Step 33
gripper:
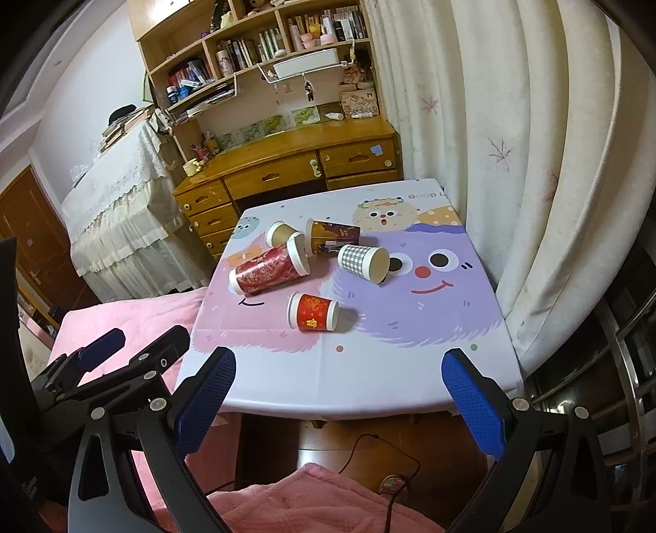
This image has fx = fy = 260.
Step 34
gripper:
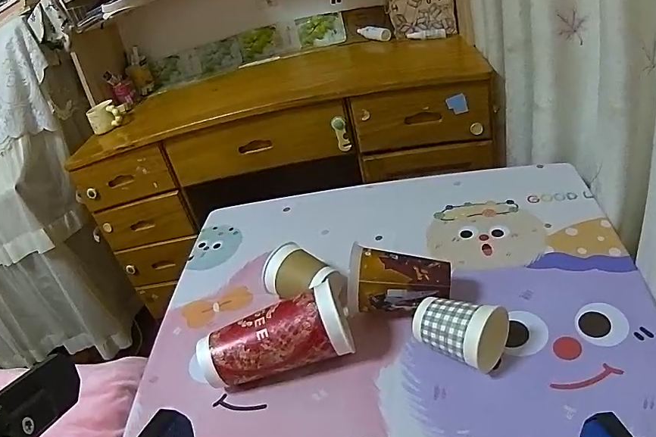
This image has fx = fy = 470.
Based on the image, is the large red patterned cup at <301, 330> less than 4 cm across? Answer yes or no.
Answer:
No
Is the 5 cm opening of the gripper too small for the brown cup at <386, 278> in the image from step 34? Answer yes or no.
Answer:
Yes
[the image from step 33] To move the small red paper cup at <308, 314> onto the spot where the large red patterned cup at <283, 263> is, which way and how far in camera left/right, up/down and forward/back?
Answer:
7.4 cm left; 11.1 cm up; 9.8 cm forward
